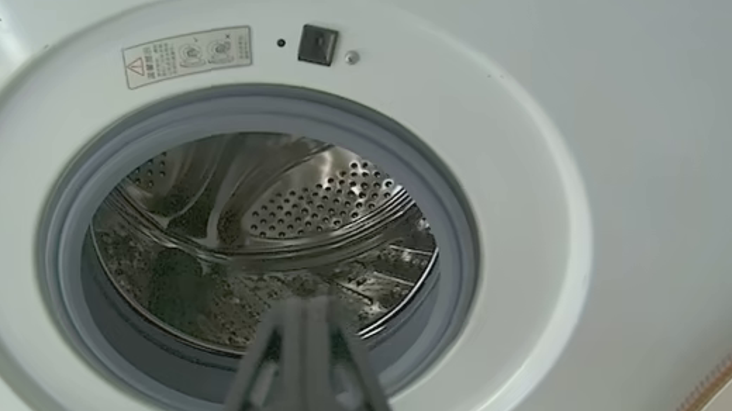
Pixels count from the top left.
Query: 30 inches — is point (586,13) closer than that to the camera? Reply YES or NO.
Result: YES
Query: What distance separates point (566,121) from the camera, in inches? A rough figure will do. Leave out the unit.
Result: 18
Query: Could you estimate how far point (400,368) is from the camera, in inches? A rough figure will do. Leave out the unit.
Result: 24
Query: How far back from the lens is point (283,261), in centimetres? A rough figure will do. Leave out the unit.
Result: 97
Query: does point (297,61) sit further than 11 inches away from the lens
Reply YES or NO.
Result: YES
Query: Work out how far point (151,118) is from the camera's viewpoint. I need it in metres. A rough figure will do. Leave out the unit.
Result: 0.45
